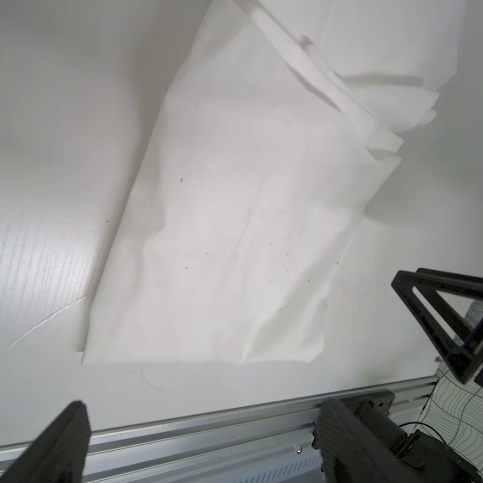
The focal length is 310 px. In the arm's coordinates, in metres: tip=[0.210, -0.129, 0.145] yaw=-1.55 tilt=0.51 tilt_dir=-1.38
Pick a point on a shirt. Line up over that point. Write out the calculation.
Shirt: pixel (237, 220)
Spot straight below the gripper: (105, 250)
Offset right in the image ≈ 0.100 m
Offset up in the image ≈ 0.004 m
Image right, in the arm's axes = (cos(yaw), sin(yaw)) = (cos(-1.55), sin(-1.55)) = (0.021, -1.000)
Image up, in the arm's axes = (-sin(yaw), cos(yaw)) = (1.000, 0.021)
Move = offset right * image right + offset up * image up = 0.100 * (0.021, -1.000) + 0.004 * (1.000, 0.021) = (0.006, -0.100) m
Target = tip + move = (0.210, -0.129) + (0.006, -0.100) = (0.216, -0.229) m
Distance to move = sqrt(0.006^2 + (-0.100)^2) = 0.100 m
Lined up before moving (within 0.02 m)? 0.100 >= 0.02, so no
